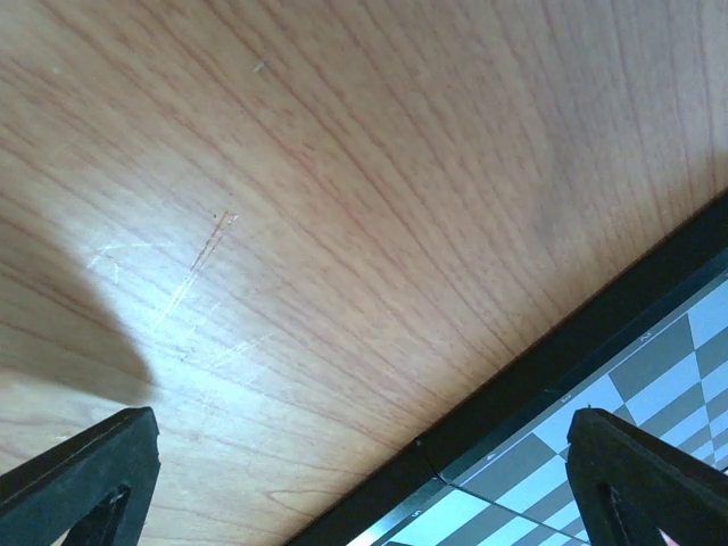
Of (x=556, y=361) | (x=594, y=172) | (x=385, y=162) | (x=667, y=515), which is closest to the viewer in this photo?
(x=667, y=515)

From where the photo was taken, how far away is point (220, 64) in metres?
0.068

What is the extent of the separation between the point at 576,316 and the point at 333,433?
8.8 centimetres

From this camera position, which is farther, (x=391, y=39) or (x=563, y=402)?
(x=563, y=402)

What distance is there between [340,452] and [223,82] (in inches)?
4.57

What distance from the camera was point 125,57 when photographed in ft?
0.208

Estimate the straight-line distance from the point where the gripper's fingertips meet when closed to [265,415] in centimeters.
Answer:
3.6

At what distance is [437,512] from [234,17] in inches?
6.45

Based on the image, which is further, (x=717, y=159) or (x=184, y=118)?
(x=717, y=159)

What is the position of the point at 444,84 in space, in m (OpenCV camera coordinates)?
(0.016, -0.036, 0.084)

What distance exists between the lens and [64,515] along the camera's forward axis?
65mm

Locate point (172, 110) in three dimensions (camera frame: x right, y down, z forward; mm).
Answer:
(-30, -26, 70)

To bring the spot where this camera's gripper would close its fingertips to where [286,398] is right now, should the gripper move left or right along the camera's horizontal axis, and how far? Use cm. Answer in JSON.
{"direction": "left", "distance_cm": 2.0}

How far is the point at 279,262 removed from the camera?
0.307ft

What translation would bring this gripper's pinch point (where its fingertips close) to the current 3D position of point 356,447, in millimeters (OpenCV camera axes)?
(-2, 22, 51)

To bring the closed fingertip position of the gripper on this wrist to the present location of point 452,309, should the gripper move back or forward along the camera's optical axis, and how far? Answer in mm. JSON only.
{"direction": "forward", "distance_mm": 28}

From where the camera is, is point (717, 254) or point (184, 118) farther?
point (717, 254)

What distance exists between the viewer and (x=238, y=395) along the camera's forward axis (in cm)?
11.2

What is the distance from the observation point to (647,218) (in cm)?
13.3

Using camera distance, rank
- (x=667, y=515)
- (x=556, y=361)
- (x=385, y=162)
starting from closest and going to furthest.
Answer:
(x=667, y=515)
(x=385, y=162)
(x=556, y=361)

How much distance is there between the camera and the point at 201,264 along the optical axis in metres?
0.087

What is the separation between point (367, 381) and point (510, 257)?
0.053 meters

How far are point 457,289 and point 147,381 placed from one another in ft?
0.259

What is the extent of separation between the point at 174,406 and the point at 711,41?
152 mm

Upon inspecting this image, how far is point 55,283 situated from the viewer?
0.078 meters

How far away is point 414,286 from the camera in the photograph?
0.113 metres

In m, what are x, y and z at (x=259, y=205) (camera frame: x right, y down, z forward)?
(-0.019, -0.013, 0.084)
